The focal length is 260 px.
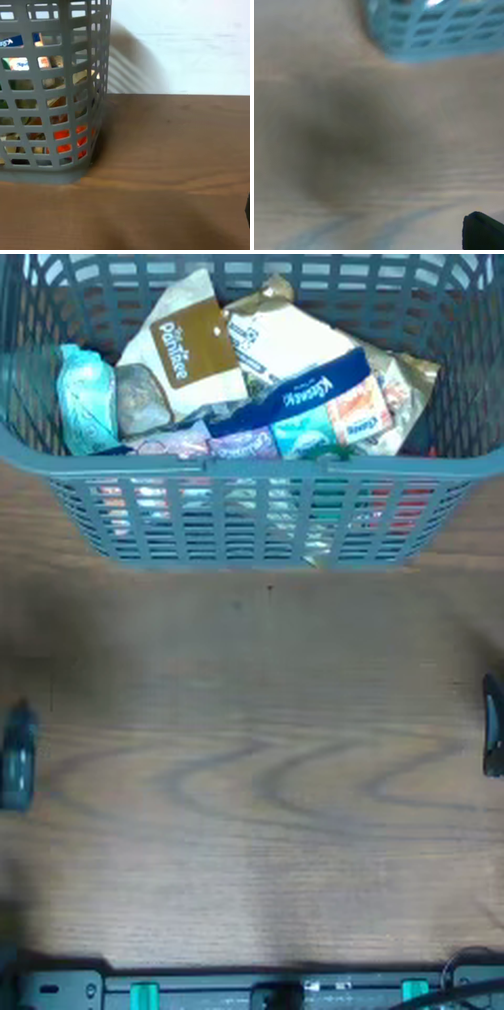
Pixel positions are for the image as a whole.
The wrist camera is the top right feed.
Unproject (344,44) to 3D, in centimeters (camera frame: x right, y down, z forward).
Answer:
(-5.0, -11.5, 37.6)

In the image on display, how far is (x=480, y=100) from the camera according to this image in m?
0.354

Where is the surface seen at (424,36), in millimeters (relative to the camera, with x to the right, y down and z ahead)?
(47, -97, 303)

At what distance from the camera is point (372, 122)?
33.3 cm

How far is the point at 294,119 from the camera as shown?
1.072 feet

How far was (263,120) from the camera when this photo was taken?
32.3 cm

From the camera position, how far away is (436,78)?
1.192ft

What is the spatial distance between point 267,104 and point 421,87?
0.204m

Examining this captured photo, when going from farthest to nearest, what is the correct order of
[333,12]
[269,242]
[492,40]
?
[333,12] → [492,40] → [269,242]

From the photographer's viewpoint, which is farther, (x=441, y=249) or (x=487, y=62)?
(x=487, y=62)

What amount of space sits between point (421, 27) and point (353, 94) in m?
0.114

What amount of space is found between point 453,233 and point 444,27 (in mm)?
218

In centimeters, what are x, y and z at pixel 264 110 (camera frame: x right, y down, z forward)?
(-15.1, -1.9, 32.8)

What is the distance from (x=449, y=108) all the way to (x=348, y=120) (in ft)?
0.414

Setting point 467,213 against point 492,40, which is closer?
point 467,213

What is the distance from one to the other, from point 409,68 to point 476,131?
0.378ft

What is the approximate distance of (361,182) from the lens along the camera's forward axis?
304 millimetres

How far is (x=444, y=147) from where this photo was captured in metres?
0.327

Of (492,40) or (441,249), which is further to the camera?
(492,40)

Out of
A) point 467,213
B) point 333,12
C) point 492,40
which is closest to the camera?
point 467,213

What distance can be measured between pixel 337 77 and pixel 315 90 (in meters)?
0.036

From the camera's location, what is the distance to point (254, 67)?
353 millimetres

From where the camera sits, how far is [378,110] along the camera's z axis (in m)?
0.340
